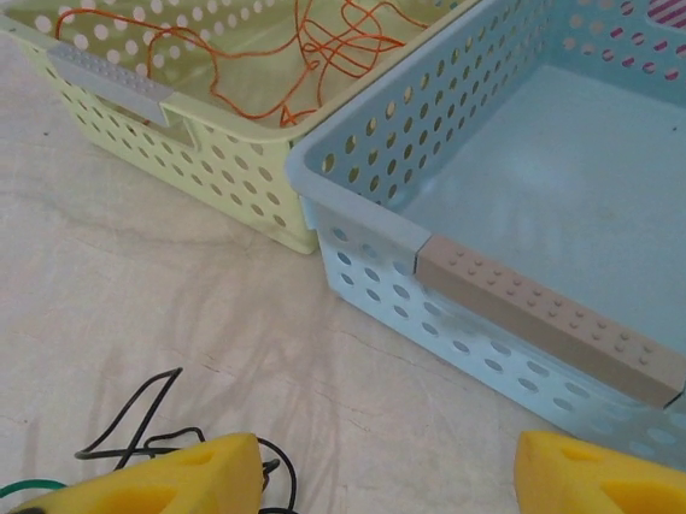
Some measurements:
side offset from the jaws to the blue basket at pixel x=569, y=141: right 12.1cm
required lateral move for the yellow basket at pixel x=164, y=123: left
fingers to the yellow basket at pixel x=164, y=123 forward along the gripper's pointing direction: 14.5cm
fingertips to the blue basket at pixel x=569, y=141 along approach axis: 24.8cm
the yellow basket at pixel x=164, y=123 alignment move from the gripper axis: left 9.6cm, up 4.3cm
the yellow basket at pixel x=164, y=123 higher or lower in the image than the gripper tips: higher
